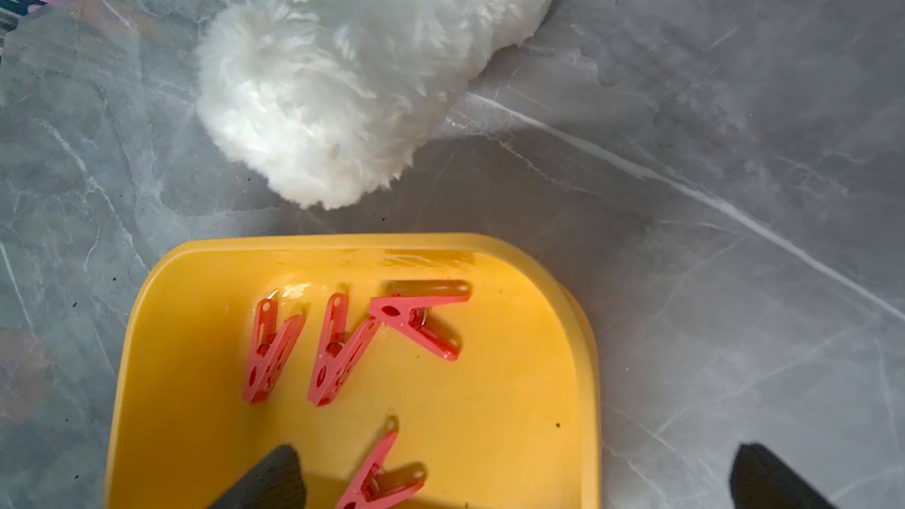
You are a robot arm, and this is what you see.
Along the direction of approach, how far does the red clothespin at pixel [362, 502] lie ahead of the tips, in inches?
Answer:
3.0
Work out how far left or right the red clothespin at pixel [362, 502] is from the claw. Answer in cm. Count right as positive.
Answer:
-7.2
